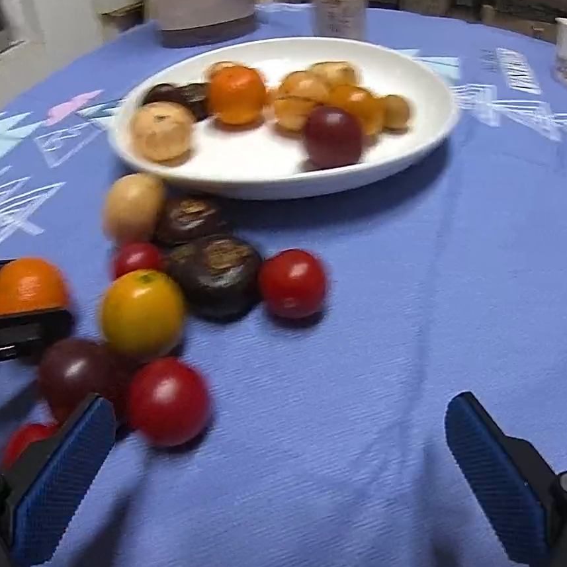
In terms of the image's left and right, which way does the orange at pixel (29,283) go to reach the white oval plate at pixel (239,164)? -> right
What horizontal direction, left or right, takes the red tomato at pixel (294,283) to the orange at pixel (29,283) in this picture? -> left
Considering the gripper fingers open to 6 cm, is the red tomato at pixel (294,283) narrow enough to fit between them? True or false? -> true
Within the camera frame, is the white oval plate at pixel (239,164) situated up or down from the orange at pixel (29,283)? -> up
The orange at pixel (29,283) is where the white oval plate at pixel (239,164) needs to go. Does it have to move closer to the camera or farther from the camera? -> closer
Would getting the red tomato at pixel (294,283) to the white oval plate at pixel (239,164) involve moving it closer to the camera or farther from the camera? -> farther
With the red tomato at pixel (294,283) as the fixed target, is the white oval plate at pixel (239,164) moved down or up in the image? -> down
